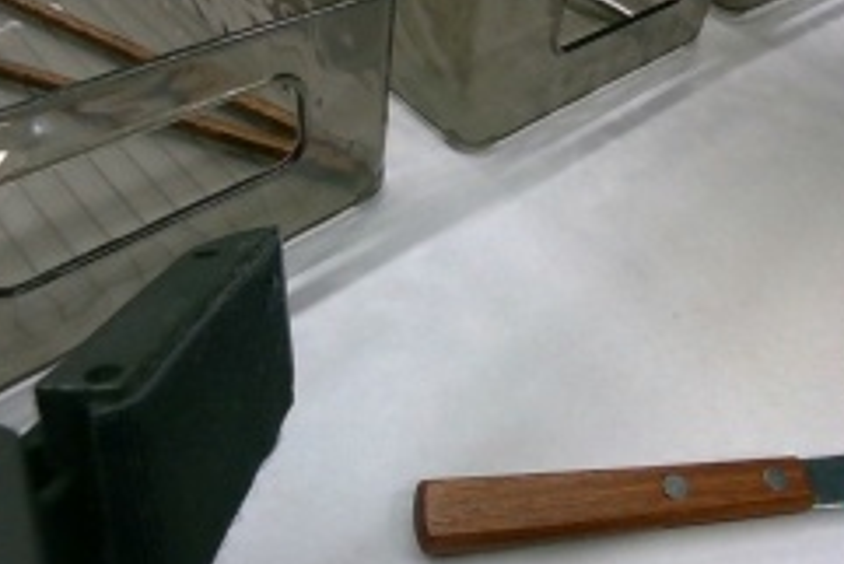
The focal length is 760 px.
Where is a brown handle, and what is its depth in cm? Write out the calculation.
Position in the image: (478, 513)
Edges: (418, 519), (805, 484)
Size in the image = √((805 - 418)² + (519 - 484)²) = 389 px
True size ≈ 9.6 cm
Distance from the camera = focal length · true size / size in the image = 760 · 9.6 / 389 = 18.8 cm
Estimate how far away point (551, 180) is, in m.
0.269
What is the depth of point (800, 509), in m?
0.187
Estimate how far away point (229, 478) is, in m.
0.079
